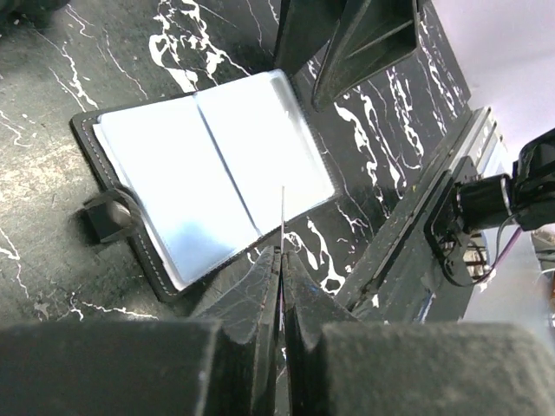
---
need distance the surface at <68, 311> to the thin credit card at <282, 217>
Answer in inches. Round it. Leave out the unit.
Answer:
5
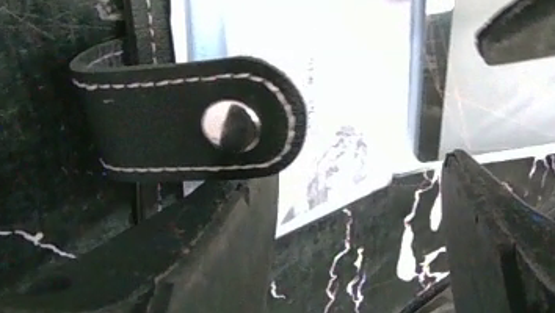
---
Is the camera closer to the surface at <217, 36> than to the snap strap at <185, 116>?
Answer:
No.
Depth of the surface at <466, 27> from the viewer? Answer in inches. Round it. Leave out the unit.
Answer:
7
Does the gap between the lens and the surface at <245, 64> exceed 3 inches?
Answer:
Yes.
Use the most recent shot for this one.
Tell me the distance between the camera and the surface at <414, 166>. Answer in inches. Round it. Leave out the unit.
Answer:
8
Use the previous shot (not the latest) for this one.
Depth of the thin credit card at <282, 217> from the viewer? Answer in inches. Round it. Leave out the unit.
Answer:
10
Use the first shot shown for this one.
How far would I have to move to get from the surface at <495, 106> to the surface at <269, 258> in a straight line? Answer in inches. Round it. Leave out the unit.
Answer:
27
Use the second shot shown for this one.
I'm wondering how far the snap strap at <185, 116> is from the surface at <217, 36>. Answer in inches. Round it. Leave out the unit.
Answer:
1
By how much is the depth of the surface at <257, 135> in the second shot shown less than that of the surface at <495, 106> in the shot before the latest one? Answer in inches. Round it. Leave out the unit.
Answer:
21
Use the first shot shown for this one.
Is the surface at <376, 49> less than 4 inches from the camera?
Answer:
No.
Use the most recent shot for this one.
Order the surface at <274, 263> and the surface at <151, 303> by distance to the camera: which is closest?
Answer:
surface at <151, 303>
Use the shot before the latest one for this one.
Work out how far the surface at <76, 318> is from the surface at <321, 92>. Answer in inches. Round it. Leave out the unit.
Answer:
7
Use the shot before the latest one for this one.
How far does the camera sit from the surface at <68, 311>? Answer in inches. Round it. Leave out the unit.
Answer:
7
